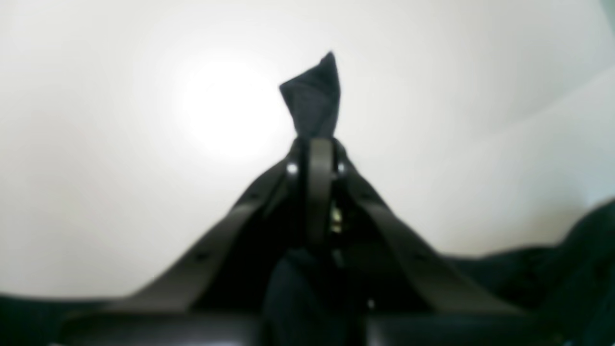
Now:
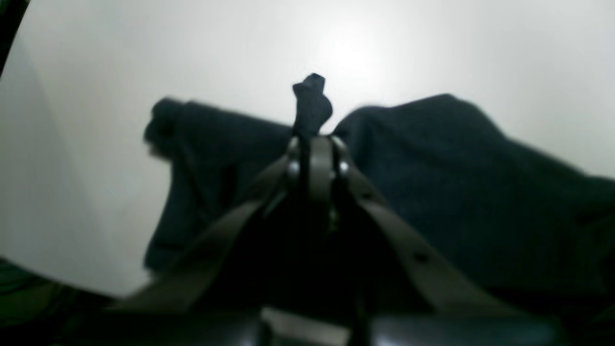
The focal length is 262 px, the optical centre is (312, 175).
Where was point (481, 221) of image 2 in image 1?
out of view
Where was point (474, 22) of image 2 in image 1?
[183, 154]
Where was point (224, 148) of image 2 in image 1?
out of view
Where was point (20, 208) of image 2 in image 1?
out of view
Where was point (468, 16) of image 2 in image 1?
[176, 148]
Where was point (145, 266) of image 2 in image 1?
out of view
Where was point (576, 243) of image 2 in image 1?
out of view
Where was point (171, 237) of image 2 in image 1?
out of view
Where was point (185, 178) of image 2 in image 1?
out of view
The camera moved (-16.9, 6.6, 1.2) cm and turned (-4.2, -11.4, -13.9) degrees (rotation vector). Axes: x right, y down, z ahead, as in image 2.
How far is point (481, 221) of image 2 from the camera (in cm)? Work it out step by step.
Match in image 1: out of view, so can't triangulate
Depth by eye ≈ 16.0 cm
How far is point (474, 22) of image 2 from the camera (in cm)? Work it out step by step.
Match in image 1: (183, 154)
Lens distortion: small
Corrected for the turn = (183, 154) rotated by (4.2, 11.4, 13.9) degrees = (251, 114)
Shift in x = 251 − 474 = -223 px
Pixels from centre = 251 − 312 = -61 px
Depth = (focal length × move right − pixels from centre × move ahead) / shift = (262 × (-16.9) − (-61) × 1.2) / (-223) = (-4427.8 − (-73.2)) / (-223) = -4354.6 / (-223) = 19.5 cm
